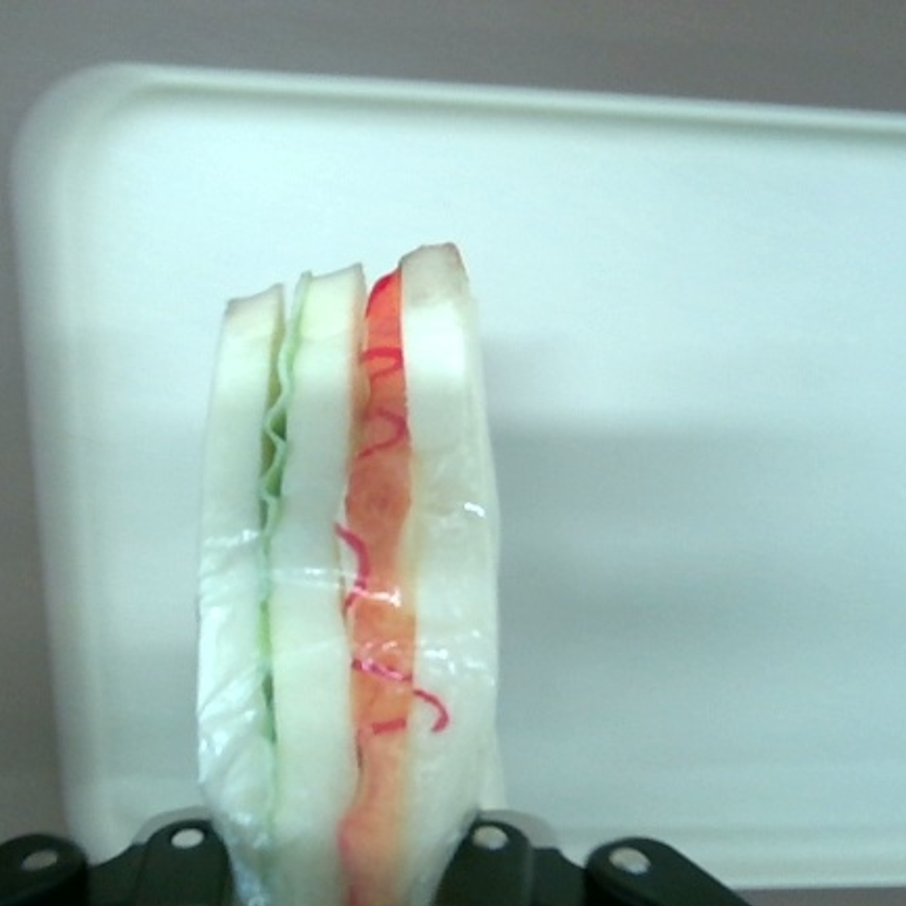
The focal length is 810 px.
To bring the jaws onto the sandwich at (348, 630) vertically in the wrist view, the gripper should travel 1.8 inches up.
